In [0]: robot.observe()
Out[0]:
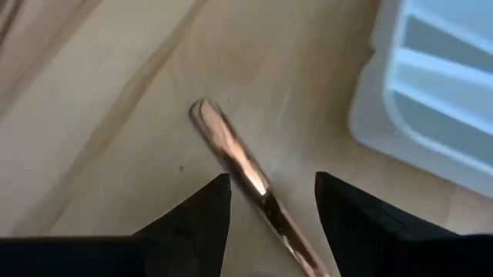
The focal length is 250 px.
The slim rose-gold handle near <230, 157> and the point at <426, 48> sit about 15.1 cm from each other.
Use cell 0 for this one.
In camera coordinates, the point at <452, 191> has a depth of 15.3 cm.
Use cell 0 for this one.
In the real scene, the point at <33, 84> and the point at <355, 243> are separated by 15.7 cm, point to point.
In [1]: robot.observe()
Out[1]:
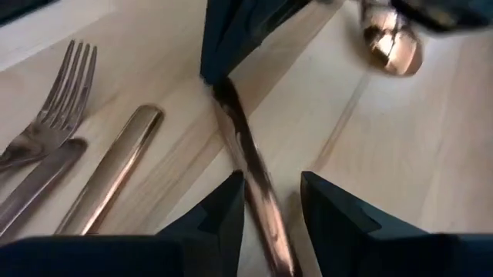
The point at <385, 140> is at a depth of 12.7 cm.
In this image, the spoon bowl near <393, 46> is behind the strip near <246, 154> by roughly 3.8 cm.
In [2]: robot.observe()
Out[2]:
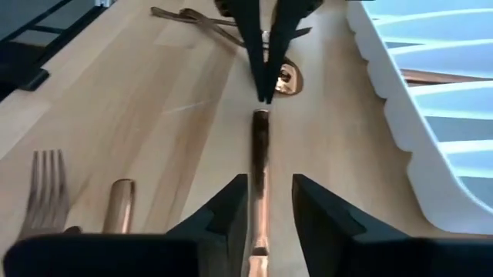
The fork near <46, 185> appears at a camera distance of 16.4 cm.
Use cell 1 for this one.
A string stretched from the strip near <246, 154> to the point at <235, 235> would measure 4.2 cm.
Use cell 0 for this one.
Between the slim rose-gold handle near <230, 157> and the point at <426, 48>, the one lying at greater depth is the point at <426, 48>.
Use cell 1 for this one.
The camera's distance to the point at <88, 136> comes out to 12.3 cm.
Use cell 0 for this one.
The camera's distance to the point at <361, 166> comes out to 14.6 cm.
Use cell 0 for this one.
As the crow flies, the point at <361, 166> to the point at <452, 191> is 6.3 cm.
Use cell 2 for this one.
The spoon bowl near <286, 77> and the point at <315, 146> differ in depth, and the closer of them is the point at <315, 146>.
